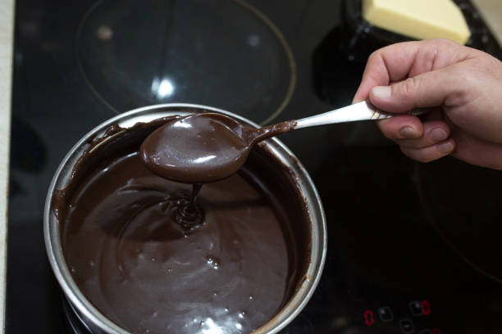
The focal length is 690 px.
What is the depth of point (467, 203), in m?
0.550
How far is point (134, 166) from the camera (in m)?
0.496
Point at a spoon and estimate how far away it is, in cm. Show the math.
Pixel: (225, 142)
Edges: (142, 157), (422, 110)
Size in the image = sqrt((422 - 142)**2 + (157 - 110)**2) = 284 px
Real size ~ 18.5 cm
Distance = focal length * real size / size in the image = 690 * 18.5 / 284 = 44.9 cm
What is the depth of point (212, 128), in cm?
45.4
